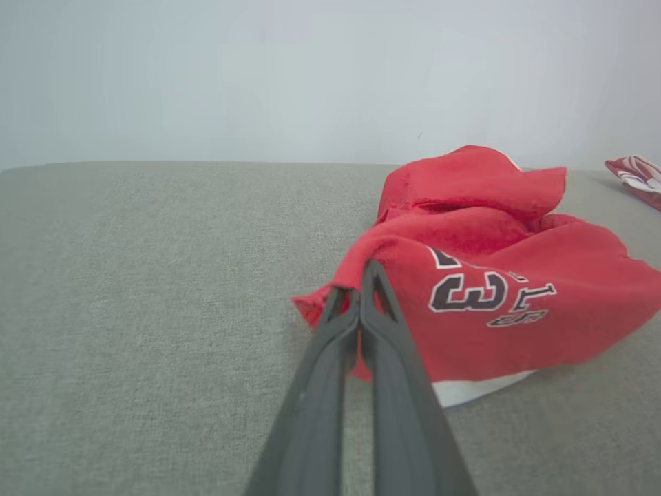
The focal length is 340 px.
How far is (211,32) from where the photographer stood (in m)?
0.486

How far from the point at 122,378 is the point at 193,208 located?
0.566ft

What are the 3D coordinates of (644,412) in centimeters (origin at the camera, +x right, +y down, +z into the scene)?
(19.4, 10.2, 18.0)

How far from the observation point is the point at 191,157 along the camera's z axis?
1.879 ft

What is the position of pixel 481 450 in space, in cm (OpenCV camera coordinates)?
(7.9, 10.7, 16.3)

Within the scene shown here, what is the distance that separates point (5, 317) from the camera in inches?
8.29

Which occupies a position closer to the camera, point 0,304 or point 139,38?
point 0,304

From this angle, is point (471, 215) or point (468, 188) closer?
point (471, 215)

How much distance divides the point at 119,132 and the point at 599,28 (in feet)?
2.720

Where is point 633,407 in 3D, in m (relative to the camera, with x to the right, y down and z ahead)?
(0.188, 0.099, 0.183)

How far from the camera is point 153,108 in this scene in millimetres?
527

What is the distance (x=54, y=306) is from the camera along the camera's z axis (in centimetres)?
21.8

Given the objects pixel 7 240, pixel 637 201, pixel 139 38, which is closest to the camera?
pixel 7 240

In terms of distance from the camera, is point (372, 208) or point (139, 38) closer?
point (372, 208)

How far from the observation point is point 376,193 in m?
0.363

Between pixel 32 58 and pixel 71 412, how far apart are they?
1.753 ft

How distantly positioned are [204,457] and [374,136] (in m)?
0.553

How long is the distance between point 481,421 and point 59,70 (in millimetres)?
654

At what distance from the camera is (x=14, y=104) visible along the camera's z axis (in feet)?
1.625

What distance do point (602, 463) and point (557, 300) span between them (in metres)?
0.106

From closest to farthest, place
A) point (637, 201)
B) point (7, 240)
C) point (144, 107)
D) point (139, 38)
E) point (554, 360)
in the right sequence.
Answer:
1. point (554, 360)
2. point (7, 240)
3. point (637, 201)
4. point (139, 38)
5. point (144, 107)

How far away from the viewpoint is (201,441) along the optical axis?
6.38 inches

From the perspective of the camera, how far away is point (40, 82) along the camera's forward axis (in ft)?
1.597
